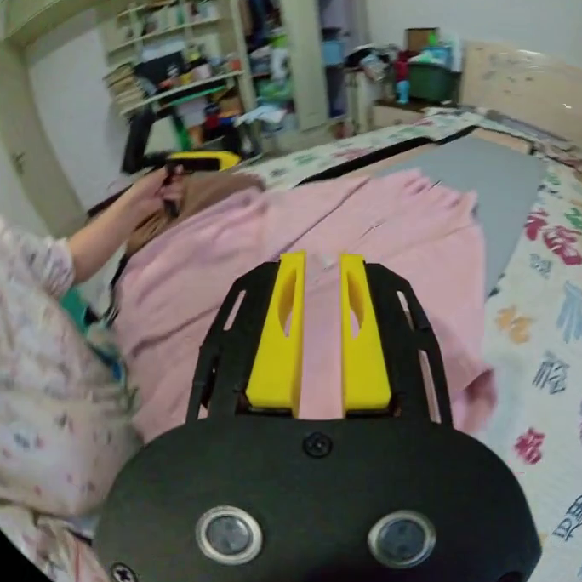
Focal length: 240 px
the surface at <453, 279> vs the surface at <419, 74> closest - The surface at <453, 279>.
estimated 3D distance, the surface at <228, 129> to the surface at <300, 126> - 2.8 ft.
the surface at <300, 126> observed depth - 7.9 ft.
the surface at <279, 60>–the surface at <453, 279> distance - 9.1 ft.
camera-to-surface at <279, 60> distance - 5.8 ft.
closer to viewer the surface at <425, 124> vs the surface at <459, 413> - The surface at <459, 413>.
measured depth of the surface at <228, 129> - 7.4 ft.
